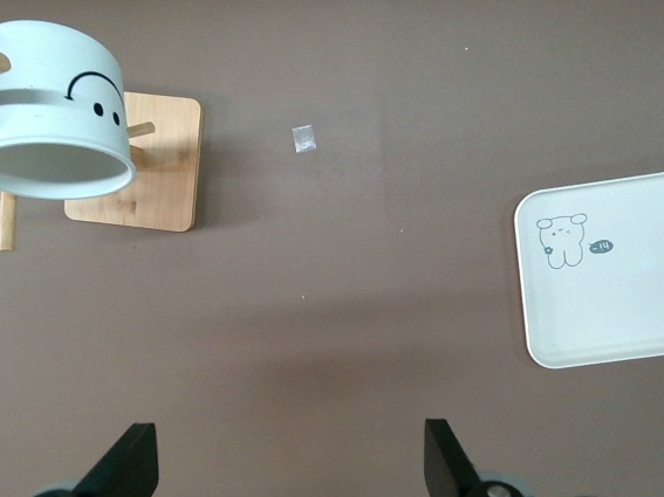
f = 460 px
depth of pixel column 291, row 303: 22.1 in
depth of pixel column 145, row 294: 22.2 in
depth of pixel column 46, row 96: 10.4 in
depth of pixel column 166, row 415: 22.7 in
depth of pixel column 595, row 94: 21.0 in
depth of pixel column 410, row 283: 21.9 in
